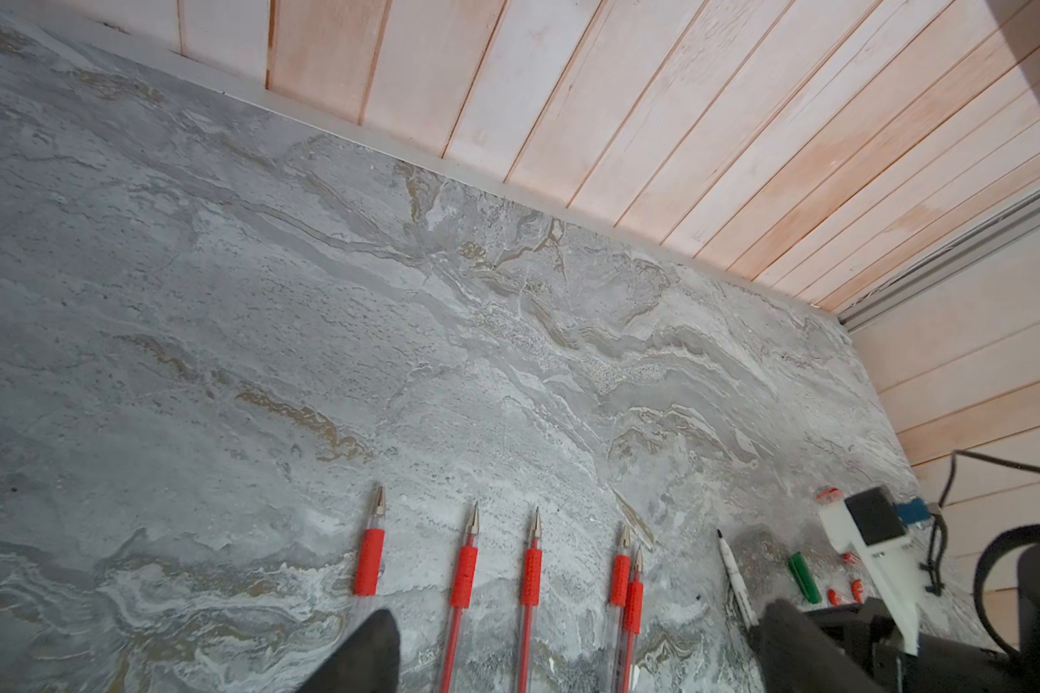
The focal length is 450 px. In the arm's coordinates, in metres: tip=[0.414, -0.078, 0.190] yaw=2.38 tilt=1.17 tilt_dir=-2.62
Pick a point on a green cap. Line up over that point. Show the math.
Green cap: pixel (803, 577)
Spot straight below the gripper: (384, 670)
Offset right in the image ≈ 0.350 m
Offset up in the image ≈ 0.074 m
Image right, in the arm's axes = (cos(yaw), sin(yaw)) = (cos(2.38), sin(2.38)) = (-0.724, 0.690)
Image up, in the arm's axes = (-sin(yaw), cos(yaw)) = (-0.690, -0.724)
Move = offset right · image right + offset up · image up = 0.350 · (-0.724, 0.690) + 0.074 · (-0.690, -0.724) = (-0.304, 0.188) m
Target = tip + move = (0.414, -0.078) + (-0.304, 0.188) = (0.110, 0.110) m
Distance to move = √((-0.304)² + 0.188²) = 0.357 m
Lined up before moving (within 0.02 m)? 0.357 ≥ 0.02, so no
